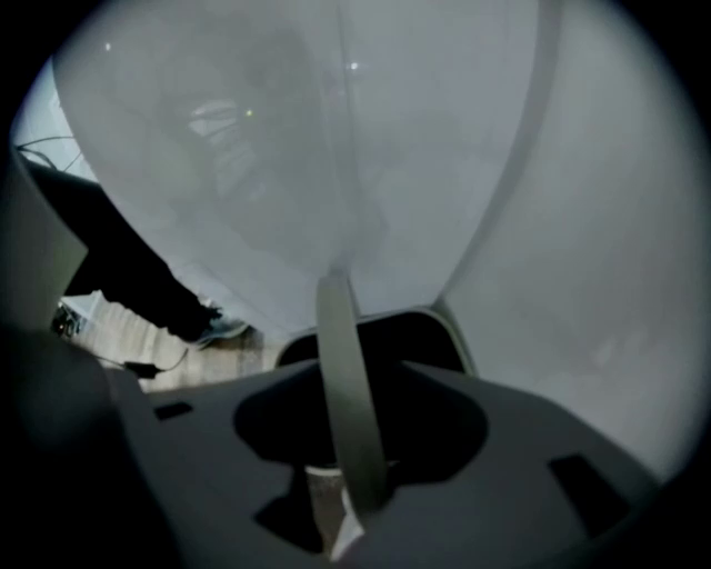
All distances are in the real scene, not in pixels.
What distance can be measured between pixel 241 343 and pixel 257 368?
0.104 metres

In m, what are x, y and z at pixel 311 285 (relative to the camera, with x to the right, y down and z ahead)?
(-0.042, 0.003, 0.150)

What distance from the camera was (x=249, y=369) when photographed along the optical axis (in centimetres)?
40.7

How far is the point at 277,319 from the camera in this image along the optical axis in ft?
0.635

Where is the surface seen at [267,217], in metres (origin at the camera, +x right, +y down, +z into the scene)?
(-0.054, -0.039, 0.089)

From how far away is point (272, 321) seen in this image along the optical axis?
0.647 ft

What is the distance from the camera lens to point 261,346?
44.5 cm

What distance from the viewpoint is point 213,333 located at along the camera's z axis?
0.426 m

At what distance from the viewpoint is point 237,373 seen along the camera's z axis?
0.400 metres

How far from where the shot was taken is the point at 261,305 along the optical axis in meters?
0.163

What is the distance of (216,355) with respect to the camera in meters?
0.431

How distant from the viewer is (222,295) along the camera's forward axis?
14.0 centimetres

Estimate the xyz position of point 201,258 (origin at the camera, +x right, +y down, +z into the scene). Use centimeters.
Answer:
(-12.1, -1.8, 10.2)

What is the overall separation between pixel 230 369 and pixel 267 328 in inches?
15.25
